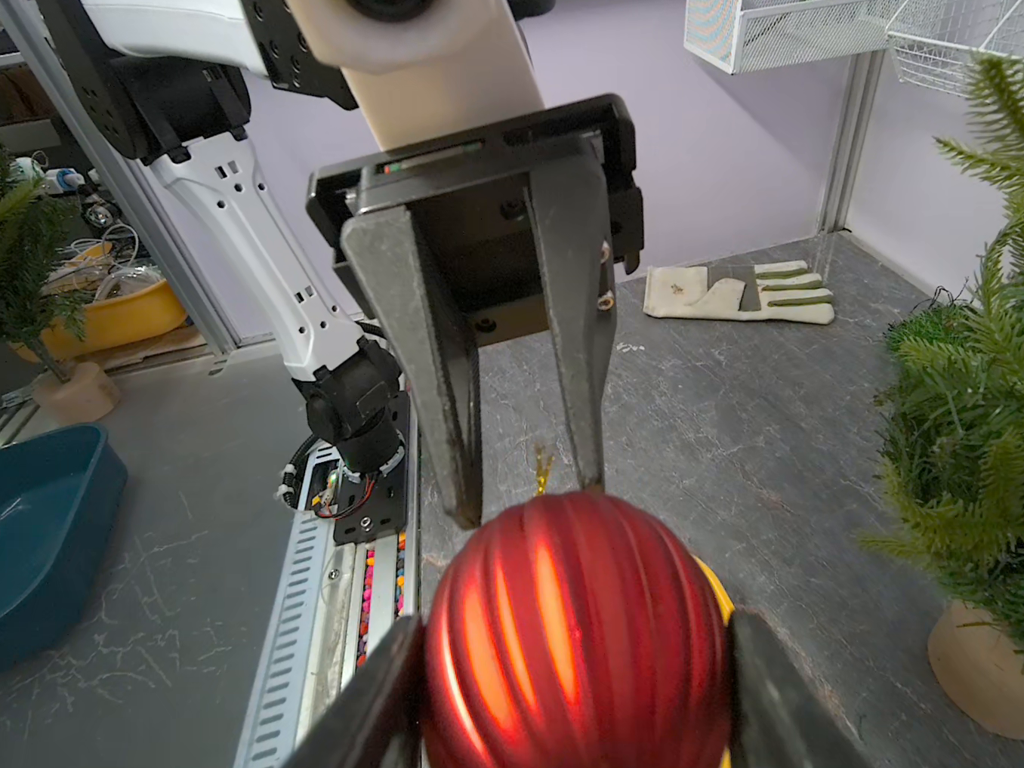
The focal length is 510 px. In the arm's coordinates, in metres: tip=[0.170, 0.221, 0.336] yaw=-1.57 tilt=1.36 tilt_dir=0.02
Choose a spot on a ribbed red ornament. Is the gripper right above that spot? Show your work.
Ribbed red ornament: pixel (575, 659)
Going straight down, the gripper lands at: (569, 651)
Gap right in the picture ≈ 0.003 m
Gap up in the picture ≈ -0.011 m
Picture right, in the arm's axes = (cos(yaw), sin(yaw)) = (cos(-1.57), sin(-1.57)) = (0.001, -1.000)
Picture up, in the arm's axes = (-sin(yaw), cos(yaw)) = (1.000, 0.001)
Move = gap right * picture right + gap up * picture up = 0.003 * (0.001, -1.000) + (-0.011) * (1.000, 0.001) = (-0.011, -0.003) m
Goal = tip + move = (0.170, 0.221) + (-0.011, -0.003) = (0.159, 0.218) m
Distance to move = sqrt((-0.011)^2 + (-0.003)^2) = 0.011 m
Lined up (within 0.02 m)? 0.011 < 0.02, so yes
